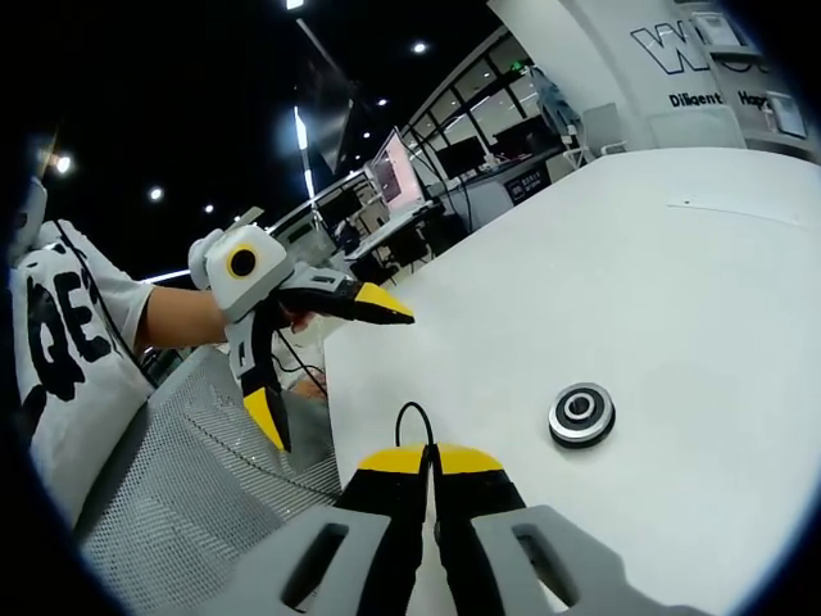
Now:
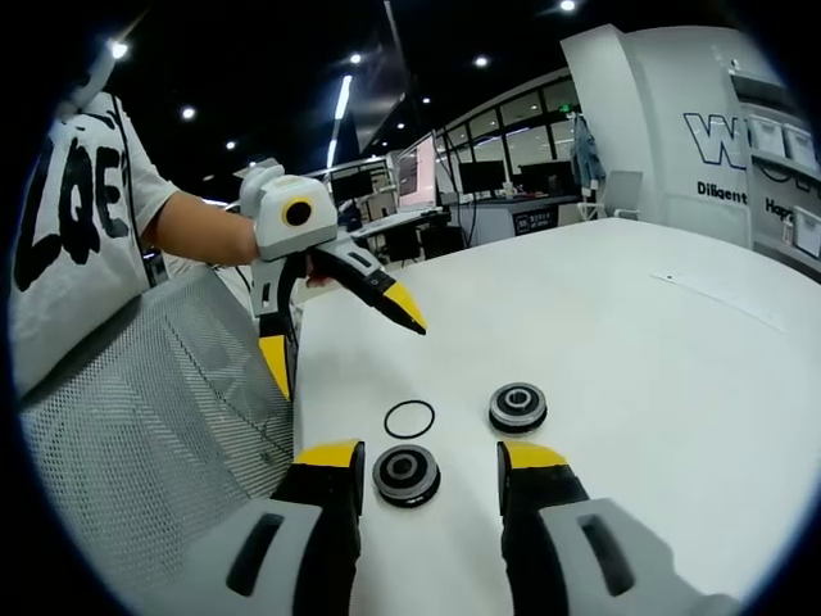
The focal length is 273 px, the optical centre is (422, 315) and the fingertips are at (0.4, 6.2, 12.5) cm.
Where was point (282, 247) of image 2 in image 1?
[244, 302]
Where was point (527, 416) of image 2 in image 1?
[594, 427]
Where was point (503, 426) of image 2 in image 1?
[569, 444]
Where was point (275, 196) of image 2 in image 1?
[215, 257]
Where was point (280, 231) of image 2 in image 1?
[235, 288]
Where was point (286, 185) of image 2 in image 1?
[224, 242]
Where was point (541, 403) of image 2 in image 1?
[608, 405]
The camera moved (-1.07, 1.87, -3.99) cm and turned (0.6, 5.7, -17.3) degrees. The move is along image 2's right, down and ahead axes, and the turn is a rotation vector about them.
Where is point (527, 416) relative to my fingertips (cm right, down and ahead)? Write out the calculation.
Same point in image 1: (594, 427)
Lens distortion: too large to triangulate
Estimated depth ≈ 17.0 cm
Right of the camera ≈ 7.3 cm
Down from the camera ≈ 7.0 cm
Offset = (right, down, depth) - fingertips = (7.3, 7.0, 17.0) - (0.4, 6.2, 12.5) = (6.9, 0.8, 4.5) cm
Is that point where the fingertips would close? no
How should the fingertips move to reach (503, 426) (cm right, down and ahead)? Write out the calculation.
Same point in image 1: (569, 444)
Lens distortion: too large to triangulate
Estimated depth ≈ 17.7 cm
Right of the camera ≈ 5.7 cm
Down from the camera ≈ 7.9 cm
Offset = (right, down, depth) - fingertips = (5.7, 7.9, 17.7) - (0.4, 6.2, 12.5) = (5.3, 1.7, 5.2) cm
Is that point where the fingertips would close? no
